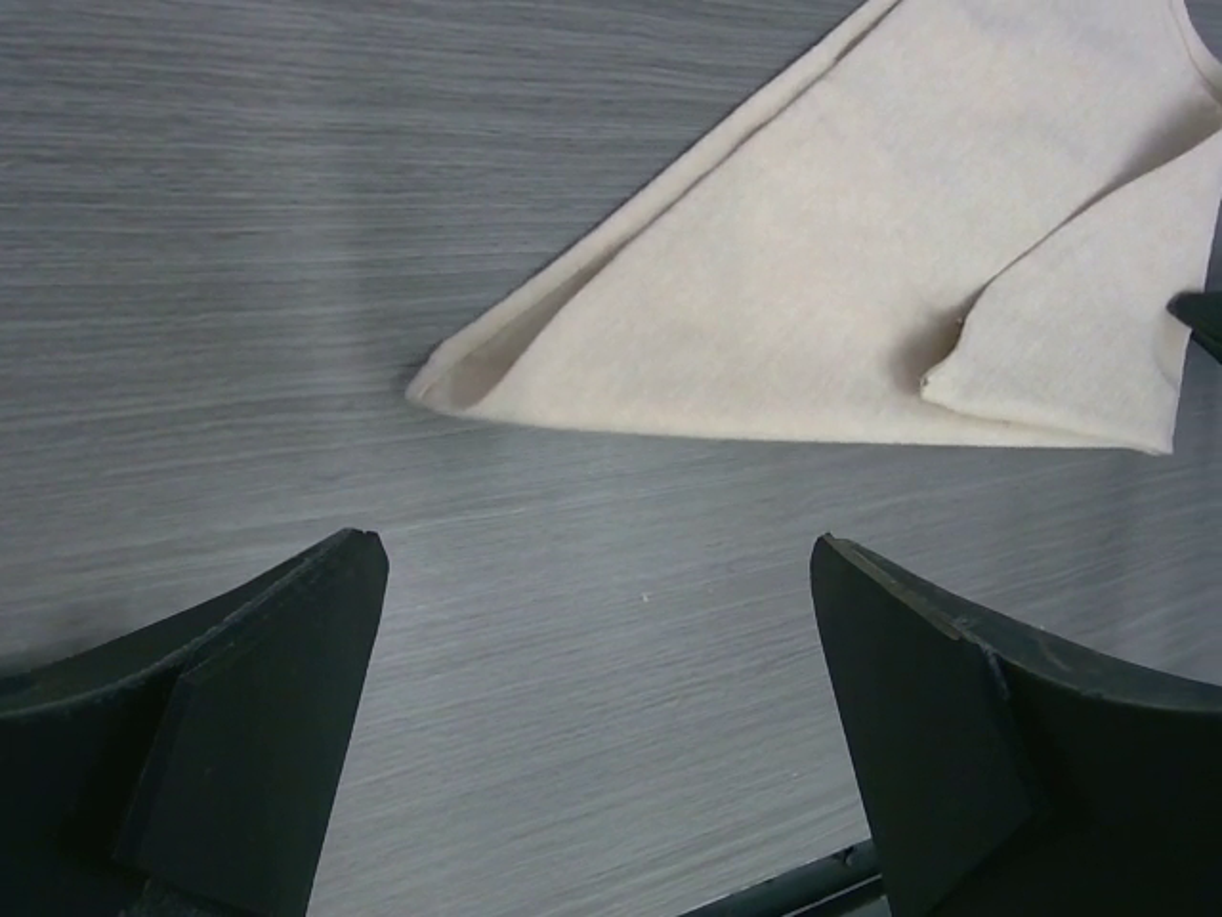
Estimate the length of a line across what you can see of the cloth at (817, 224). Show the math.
True size ≈ 18.5 cm
Edge pixels: (810, 441), (823, 42)
Size in the image = √((823 − 810)² + (441 − 42)²) = 399 px
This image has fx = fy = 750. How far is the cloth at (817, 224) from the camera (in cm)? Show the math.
Distance from the camera = focal length × true size / size in the image = 750 × 18.5 / 399 = 34.8 cm
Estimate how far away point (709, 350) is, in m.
0.339
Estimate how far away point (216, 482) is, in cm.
26.6
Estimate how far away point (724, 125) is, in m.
0.326
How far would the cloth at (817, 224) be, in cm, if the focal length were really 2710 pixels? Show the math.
Distance from the camera = focal length × true size / size in the image = 2710 × 18.5 / 399 = 125.7 cm
